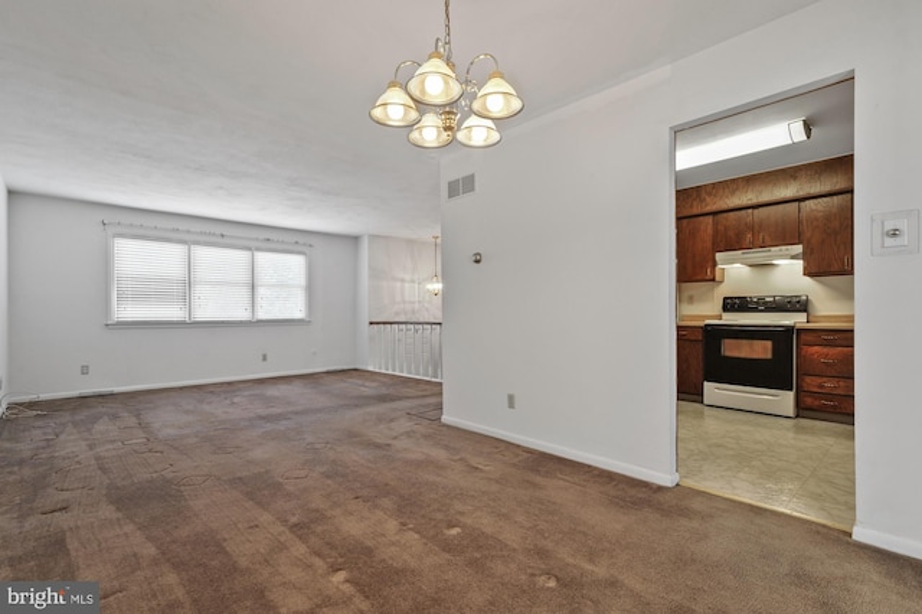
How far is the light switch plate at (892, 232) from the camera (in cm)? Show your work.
Endpoints: (871, 231), (918, 231)
Actual size ≈ 21.5 cm
Apparent size = 918 - 871 = 47 px
Focal length ≈ 450 px
Distance from the camera = focal length * actual size / apparent size = 450 * 21.5 / 47 = 205.9 cm
